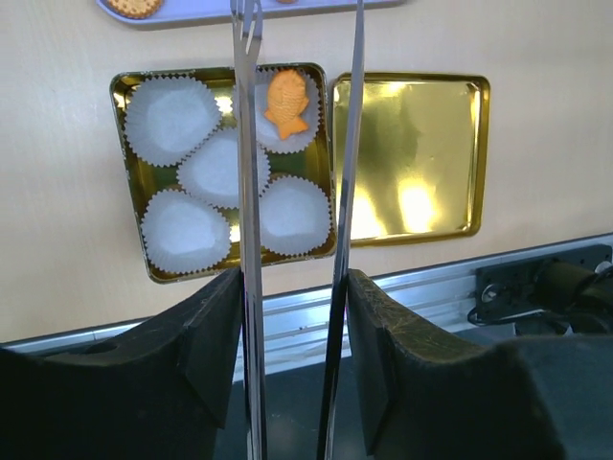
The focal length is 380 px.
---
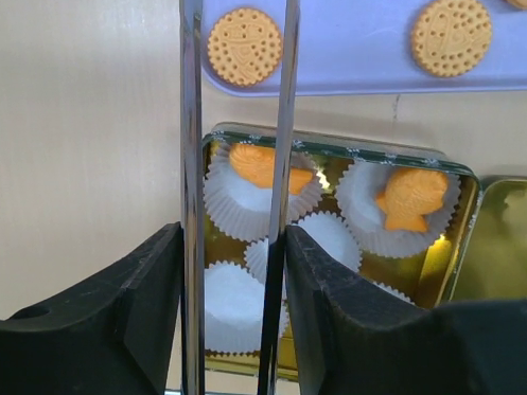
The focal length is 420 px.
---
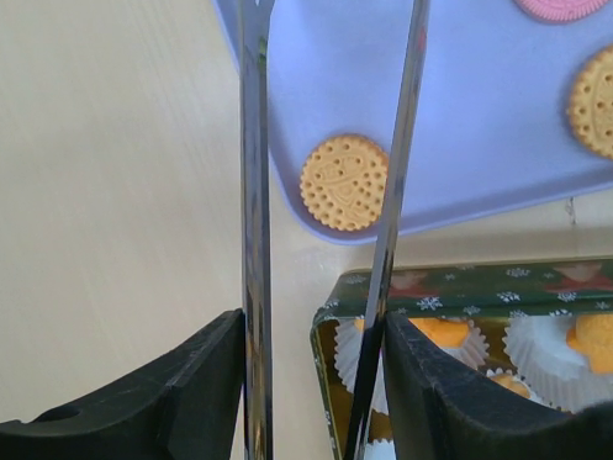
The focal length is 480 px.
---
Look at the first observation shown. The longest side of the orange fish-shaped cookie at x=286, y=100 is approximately 0.057 m.
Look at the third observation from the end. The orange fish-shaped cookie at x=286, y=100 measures 0.035 m across.
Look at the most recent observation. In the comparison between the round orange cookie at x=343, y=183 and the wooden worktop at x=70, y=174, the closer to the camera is the round orange cookie.
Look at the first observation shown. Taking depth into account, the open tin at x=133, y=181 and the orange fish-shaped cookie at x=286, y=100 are 0.146 m apart.
